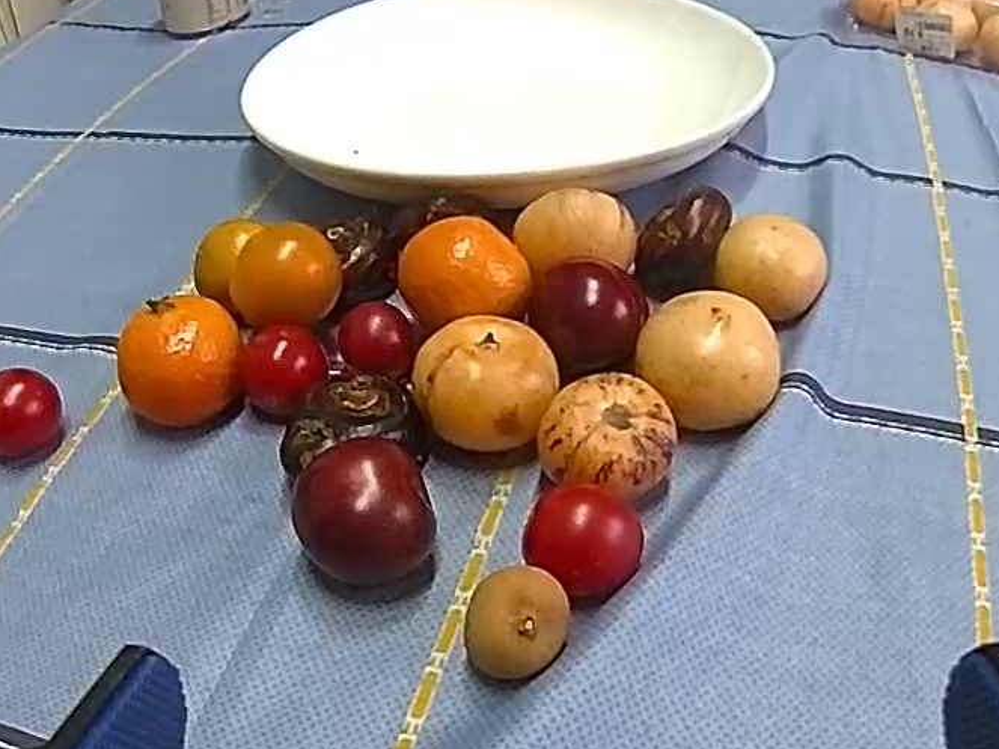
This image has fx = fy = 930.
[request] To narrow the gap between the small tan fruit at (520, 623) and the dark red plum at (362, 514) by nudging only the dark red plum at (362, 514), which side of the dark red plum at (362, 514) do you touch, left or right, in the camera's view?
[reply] left
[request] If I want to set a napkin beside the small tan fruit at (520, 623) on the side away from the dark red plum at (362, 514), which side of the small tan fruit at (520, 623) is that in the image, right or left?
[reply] right
